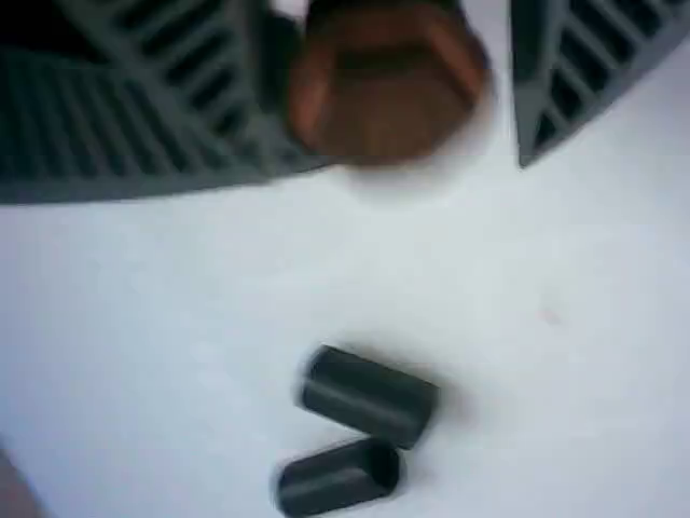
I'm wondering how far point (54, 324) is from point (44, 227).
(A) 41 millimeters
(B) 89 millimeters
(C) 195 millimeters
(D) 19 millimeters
A
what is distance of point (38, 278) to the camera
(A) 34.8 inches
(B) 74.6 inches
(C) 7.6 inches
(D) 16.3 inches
C
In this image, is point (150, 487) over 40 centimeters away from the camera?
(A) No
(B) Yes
A
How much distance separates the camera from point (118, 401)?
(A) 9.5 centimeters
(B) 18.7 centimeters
B
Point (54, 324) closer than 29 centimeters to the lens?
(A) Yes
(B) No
A
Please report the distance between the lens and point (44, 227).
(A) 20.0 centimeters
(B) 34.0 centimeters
A
